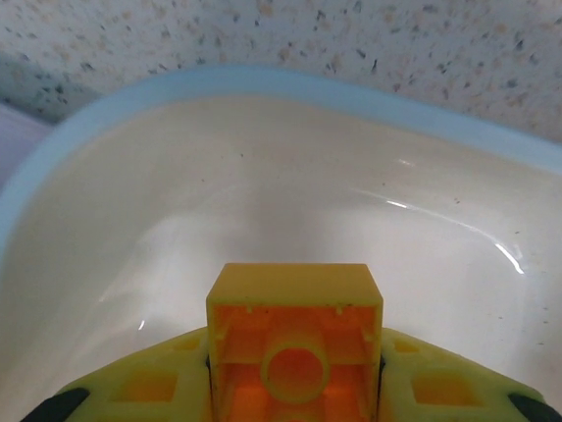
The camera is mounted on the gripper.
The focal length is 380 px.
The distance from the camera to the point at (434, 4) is 12.6 cm.
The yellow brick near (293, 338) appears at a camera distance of 6.7 cm.
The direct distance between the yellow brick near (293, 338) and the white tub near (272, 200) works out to 6.7 cm.
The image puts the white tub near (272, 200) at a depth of 12.8 cm.
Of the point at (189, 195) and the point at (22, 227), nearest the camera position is the point at (22, 227).
